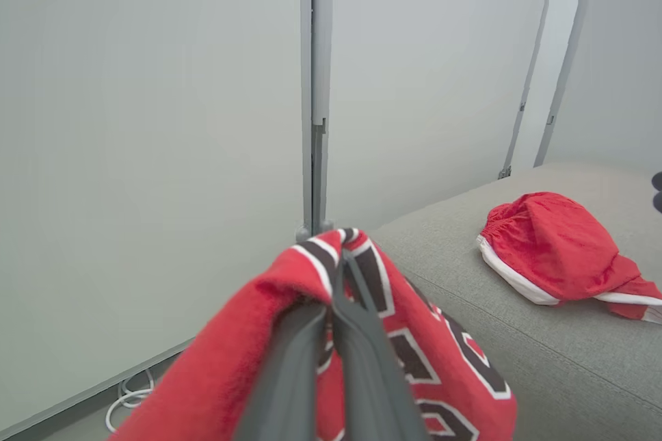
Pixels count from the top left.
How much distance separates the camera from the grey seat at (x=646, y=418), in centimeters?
30.7 centimeters
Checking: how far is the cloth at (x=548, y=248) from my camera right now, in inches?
16.5 inches
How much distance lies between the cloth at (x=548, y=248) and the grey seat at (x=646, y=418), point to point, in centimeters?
19.7 centimeters
